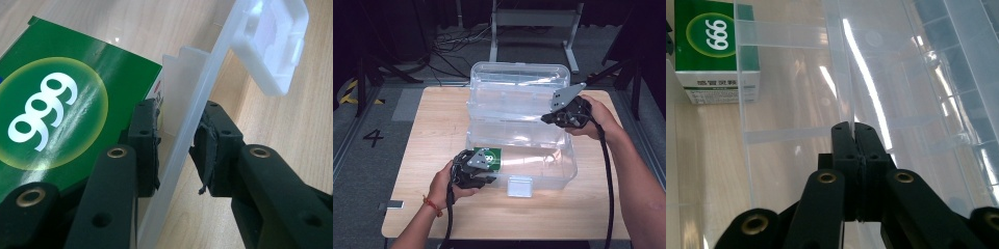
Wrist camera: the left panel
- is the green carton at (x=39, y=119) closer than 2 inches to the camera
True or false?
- false
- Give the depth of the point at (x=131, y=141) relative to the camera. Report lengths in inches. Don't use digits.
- three inches
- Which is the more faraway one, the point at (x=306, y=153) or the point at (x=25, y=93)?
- the point at (x=306, y=153)
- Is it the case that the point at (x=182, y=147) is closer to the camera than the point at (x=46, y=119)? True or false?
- true
